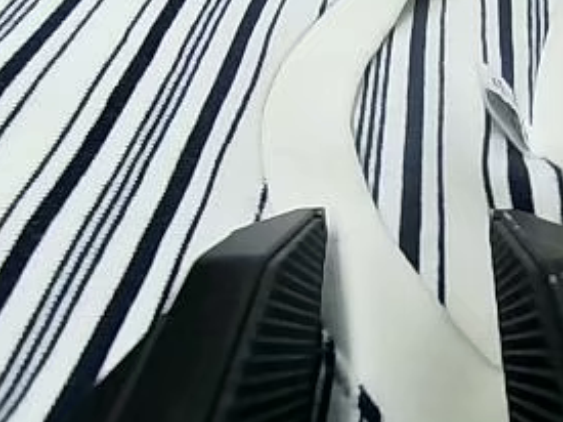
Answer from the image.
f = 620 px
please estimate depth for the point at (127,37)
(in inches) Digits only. 5.9
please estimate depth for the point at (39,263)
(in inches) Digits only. 4.5
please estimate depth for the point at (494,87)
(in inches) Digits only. 5.2
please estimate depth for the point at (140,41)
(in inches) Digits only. 5.8
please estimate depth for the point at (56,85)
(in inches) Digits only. 5.6
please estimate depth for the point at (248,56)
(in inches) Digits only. 5.6
